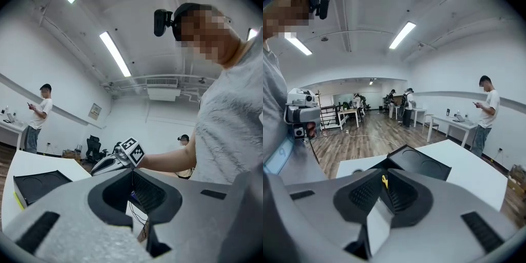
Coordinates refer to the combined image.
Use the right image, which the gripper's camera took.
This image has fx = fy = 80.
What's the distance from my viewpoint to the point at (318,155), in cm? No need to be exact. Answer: 123 centimeters
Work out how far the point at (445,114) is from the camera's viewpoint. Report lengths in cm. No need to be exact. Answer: 219 centimeters
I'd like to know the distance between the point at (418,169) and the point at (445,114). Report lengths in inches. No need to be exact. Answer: 100 inches
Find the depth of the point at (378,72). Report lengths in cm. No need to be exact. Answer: 262 centimeters
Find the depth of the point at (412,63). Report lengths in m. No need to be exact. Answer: 2.76 meters
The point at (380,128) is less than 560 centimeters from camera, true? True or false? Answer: true
